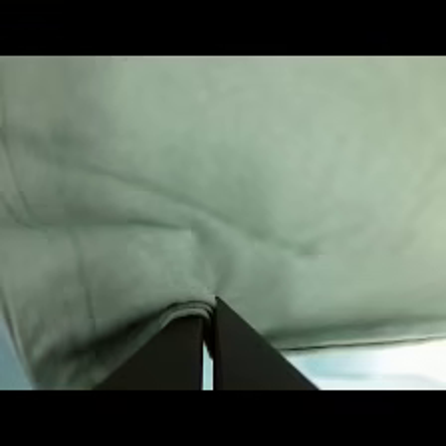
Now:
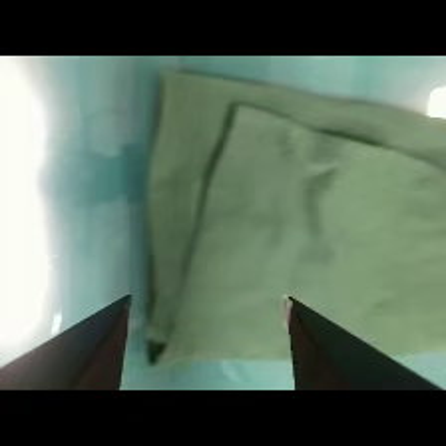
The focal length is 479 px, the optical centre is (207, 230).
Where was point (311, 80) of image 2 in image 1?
out of view
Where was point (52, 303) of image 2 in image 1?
out of view
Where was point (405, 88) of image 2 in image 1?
out of view
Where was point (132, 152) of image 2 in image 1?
out of view
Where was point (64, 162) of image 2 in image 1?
out of view
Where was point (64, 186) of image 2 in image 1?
out of view
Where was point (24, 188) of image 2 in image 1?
out of view
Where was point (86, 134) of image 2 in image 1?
out of view
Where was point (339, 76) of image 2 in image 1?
out of view
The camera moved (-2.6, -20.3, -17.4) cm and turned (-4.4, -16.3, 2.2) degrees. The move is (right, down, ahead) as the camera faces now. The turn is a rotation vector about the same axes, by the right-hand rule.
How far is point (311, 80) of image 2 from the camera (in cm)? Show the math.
Match in image 1: out of view, so can't triangulate
Depth ≈ 29.9 cm
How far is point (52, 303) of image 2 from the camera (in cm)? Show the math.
Match in image 1: out of view, so can't triangulate
Depth ≈ 29.9 cm
